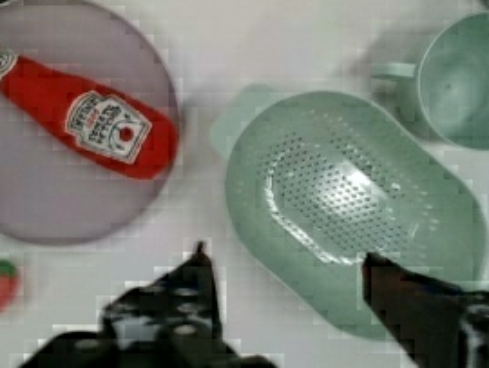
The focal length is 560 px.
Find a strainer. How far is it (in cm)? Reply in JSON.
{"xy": [343, 193], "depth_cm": 53.8}
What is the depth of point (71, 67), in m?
0.555
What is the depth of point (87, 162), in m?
0.561
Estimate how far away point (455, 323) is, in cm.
12.7
